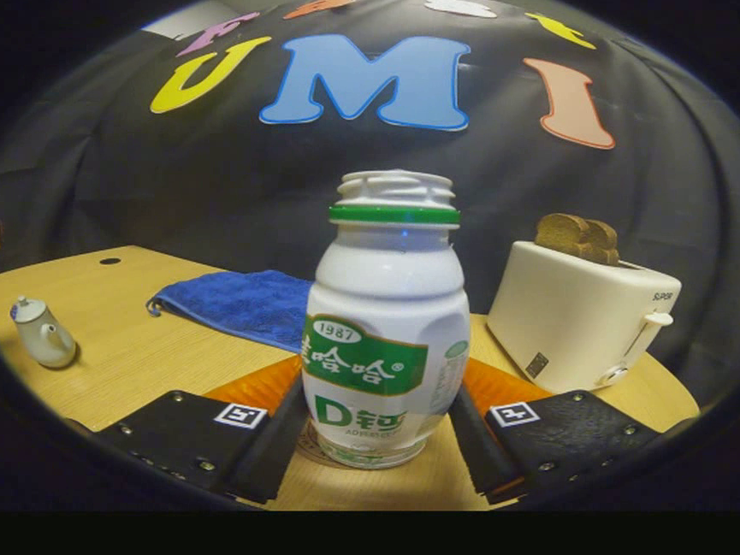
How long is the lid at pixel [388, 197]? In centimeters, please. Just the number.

3.6

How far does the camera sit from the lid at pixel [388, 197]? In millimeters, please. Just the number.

85

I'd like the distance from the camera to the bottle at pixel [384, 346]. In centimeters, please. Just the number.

8.1

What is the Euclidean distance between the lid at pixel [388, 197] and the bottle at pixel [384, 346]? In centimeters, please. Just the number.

5.2

